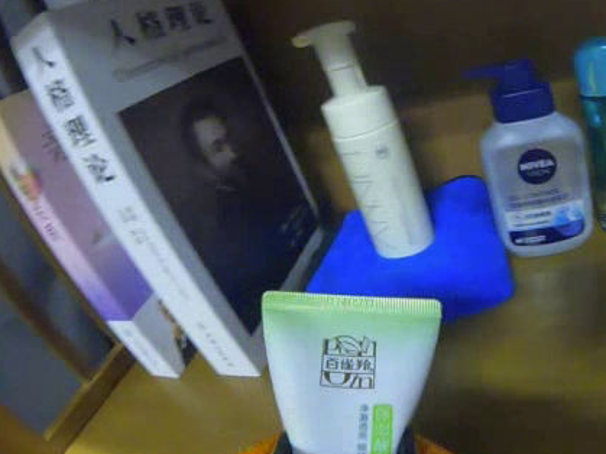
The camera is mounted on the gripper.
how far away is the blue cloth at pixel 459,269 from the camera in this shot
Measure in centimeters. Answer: 27.2 centimeters
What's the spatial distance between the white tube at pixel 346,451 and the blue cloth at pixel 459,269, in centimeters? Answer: 18.7 centimeters
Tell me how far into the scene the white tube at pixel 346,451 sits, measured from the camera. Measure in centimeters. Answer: 10.9 centimeters
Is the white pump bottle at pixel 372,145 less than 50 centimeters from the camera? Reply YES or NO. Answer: YES
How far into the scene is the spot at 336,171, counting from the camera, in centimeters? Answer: 40.3 centimeters
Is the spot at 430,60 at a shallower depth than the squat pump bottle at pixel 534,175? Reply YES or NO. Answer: NO
